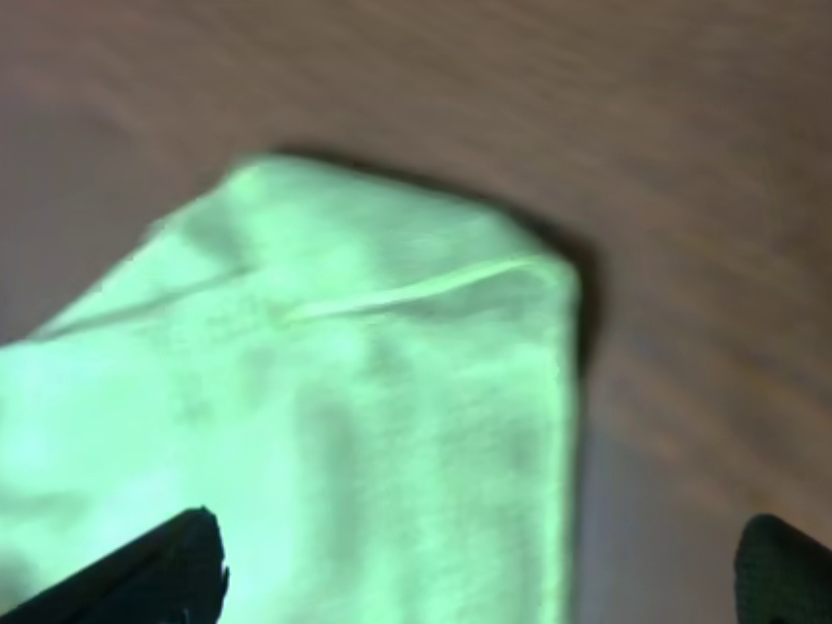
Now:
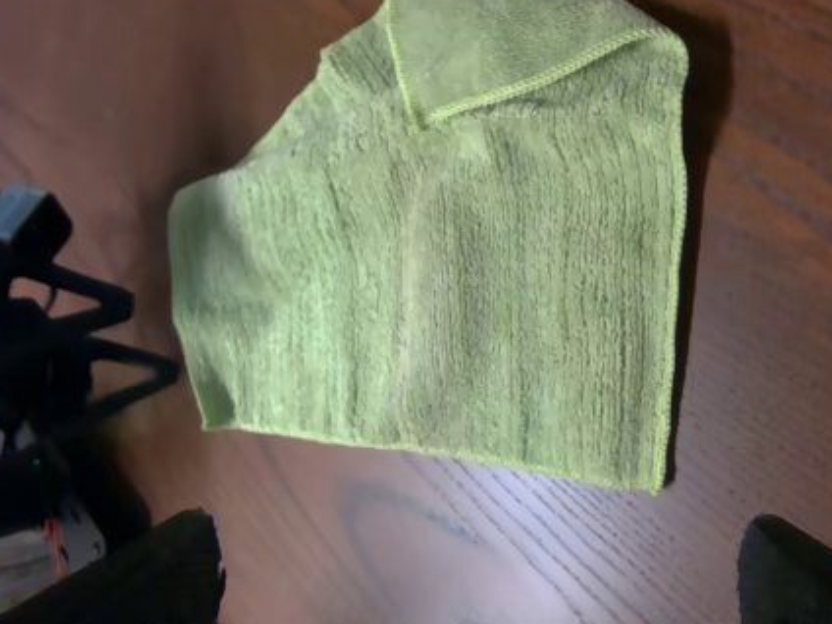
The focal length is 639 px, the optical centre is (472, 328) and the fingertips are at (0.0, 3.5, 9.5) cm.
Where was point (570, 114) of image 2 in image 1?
[451, 324]
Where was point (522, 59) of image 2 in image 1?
[402, 265]
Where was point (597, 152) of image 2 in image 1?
[480, 362]
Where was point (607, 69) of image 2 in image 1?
[492, 285]
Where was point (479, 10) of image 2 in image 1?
[353, 209]
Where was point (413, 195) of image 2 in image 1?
[276, 388]
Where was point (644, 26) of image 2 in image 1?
[530, 250]
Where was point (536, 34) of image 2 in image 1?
[416, 240]
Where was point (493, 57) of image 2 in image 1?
[369, 259]
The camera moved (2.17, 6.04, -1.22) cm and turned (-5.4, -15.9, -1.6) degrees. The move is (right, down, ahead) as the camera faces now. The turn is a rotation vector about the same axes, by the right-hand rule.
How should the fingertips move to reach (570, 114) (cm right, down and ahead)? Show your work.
In image 1: (451, 324)
Lens distortion: small
With the camera's turn undone = (451, 324) rotated by (5.4, 15.9, 1.6) degrees = (633, 264)
Shift in y = 264 - 114 = 150 px
Pixels from centre = 264 - 328 = -64 px
Depth = (focal length * move down - pixels from centre * move ahead) / shift = (639 * 6.04 - (-64) * (-1.22)) / 150 = (3859.56 - 78.08) / 150 = 3781.48 / 150 = 25.2 cm
Right of the camera = (x - centre x) * depth / focal length = (570 - 472) * 25.2 / 639 = 3.9 cm
Down from the camera = (y - centre y) * depth / focal length = (114 - 328) * 25.2 / 639 = -8.4 cm
From the fingertips = (right, down, depth) - fingertips = (3.9, -8.4, 25.2) - (0.0, 3.5, 9.5) = (3.9, -11.9, 15.7) cm
Would the fingertips close on that exact spot? no
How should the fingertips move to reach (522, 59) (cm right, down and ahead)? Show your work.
In image 1: (402, 265)
Lens distortion: small
With the camera's turn undone = (402, 265) rotated by (5.4, 15.9, 1.6) degrees = (584, 203)
Shift in y = 203 - 59 = 144 px
Pixels from centre = 203 - 328 = -125 px
Depth = (focal length * move down - pixels from centre * move ahead) / shift = (639 * 6.04 - (-125) * (-1.22)) / 144 = (3859.56 - 152.5) / 144 = 3707.06 / 144 = 25.7 cm
Right of the camera = (x - centre x) * depth / focal length = (522 - 472) * 25.7 / 639 = 2.0 cm
Down from the camera = (y - centre y) * depth / focal length = (59 - 328) * 25.7 / 639 = -10.8 cm
From the fingertips = (right, down, depth) - fingertips = (2.0, -10.8, 25.7) - (0.0, 3.5, 9.5) = (2.0, -14.3, 16.2) cm
Would the fingertips close on that exact spot? no
